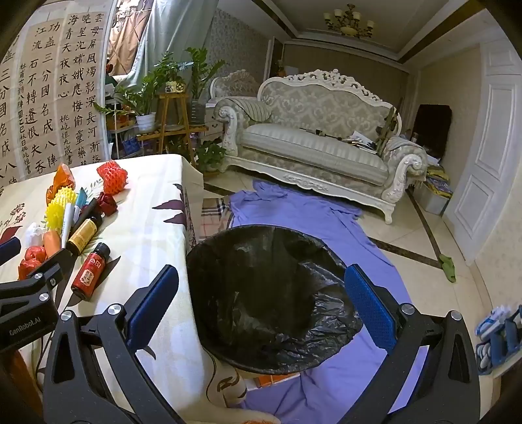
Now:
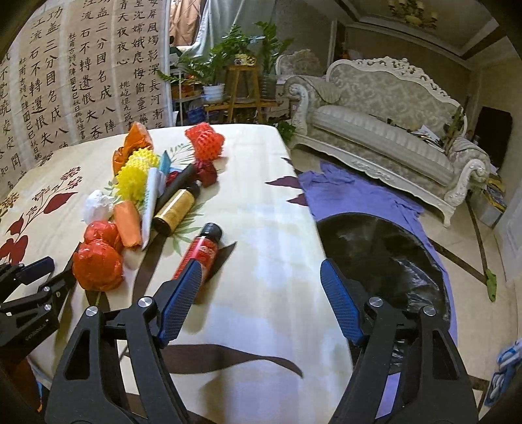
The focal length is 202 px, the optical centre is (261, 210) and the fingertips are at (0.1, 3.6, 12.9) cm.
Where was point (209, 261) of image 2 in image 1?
[96, 270]
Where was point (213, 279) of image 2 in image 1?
[102, 283]
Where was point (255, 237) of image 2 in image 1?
[134, 252]
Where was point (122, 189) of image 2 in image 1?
[50, 222]
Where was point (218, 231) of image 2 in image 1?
[106, 248]
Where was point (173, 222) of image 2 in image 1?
[80, 244]
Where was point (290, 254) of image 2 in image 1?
[156, 264]
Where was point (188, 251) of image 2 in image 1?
[84, 264]
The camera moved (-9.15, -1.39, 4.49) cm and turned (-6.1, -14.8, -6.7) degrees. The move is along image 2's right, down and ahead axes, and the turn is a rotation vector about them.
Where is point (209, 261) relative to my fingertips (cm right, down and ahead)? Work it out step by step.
Match in image 1: (96, 270)
Lens distortion: too large to triangulate
Depth by eye: about 15.2 cm
Right of the camera: about -4.2 cm
Down from the camera: about 4.0 cm
Offset = (right, down, depth) - fingertips = (-4.2, 4.0, 15.2) - (0.1, 3.6, 12.9) = (-4.3, 0.4, 2.3) cm
If I closed now, would that point be between the fingertips? no
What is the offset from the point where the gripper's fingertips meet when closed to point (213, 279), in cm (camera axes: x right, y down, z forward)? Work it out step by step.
Match in image 1: (102, 283)
Lens distortion: too large to triangulate
Depth by eye: about 15.4 cm
Right of the camera: about -3.9 cm
Down from the camera: about 5.6 cm
Offset = (right, down, depth) - fingertips = (-3.9, 5.6, 15.4) - (0.1, 3.6, 12.9) = (-4.0, 2.0, 2.5) cm
If I closed now, would that point be between the fingertips? no
